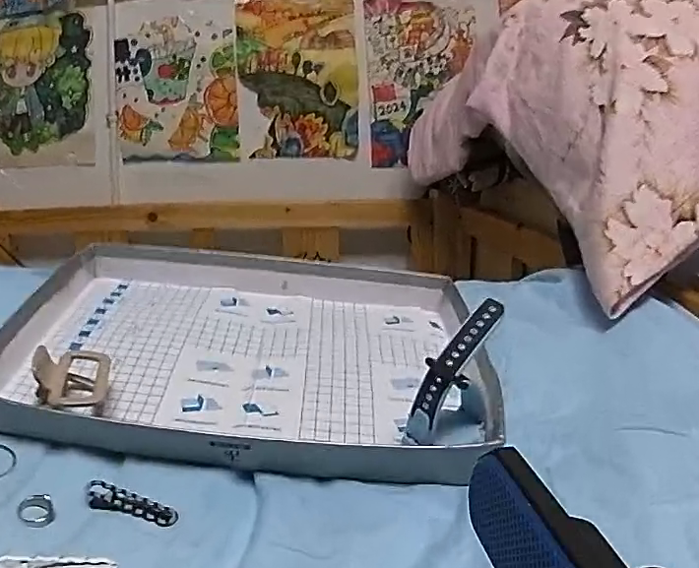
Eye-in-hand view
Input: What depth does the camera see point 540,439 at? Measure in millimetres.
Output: Somewhere near 368 millimetres.
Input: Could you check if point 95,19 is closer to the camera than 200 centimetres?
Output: Yes
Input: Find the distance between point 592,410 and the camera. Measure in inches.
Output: Around 15.2 inches.
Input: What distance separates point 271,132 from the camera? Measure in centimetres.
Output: Close to 126.1 centimetres.
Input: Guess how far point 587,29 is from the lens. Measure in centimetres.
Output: Roughly 62.6 centimetres.
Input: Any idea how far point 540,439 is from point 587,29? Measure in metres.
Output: My estimate is 0.491 metres.
